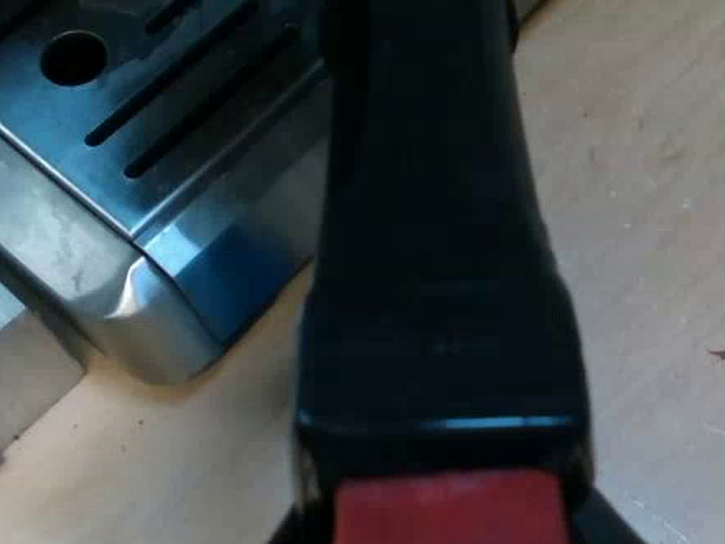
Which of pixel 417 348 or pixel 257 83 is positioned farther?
pixel 257 83

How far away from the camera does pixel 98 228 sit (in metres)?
0.271

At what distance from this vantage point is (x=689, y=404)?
11.73 inches

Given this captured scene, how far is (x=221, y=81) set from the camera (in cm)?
28.9

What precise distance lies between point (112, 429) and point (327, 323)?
232 millimetres

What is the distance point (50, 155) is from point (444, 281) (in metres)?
0.213

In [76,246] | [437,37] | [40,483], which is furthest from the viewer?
[40,483]

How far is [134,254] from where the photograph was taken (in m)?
0.267

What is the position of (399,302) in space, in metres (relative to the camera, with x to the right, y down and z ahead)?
(0.003, 0.003, 0.089)

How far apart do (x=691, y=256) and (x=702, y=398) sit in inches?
1.90

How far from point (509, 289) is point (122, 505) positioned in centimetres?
23.0

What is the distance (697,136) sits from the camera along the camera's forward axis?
13.36 inches

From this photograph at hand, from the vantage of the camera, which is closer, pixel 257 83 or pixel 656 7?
pixel 257 83

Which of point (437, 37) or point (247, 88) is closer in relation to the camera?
point (437, 37)

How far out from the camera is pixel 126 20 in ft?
0.983

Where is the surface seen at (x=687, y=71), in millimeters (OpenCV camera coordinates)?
(114, -70, 351)

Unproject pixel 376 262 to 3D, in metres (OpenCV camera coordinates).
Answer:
(0.001, -0.001, 0.092)

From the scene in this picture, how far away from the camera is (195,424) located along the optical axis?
0.995 ft

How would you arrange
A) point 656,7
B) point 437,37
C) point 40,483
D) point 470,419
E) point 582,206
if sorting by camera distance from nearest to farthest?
point 470,419
point 437,37
point 40,483
point 582,206
point 656,7

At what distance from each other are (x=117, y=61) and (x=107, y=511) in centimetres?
13.0

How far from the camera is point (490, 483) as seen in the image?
0.269 feet

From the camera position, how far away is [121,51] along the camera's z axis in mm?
295

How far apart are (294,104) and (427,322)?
0.207 meters
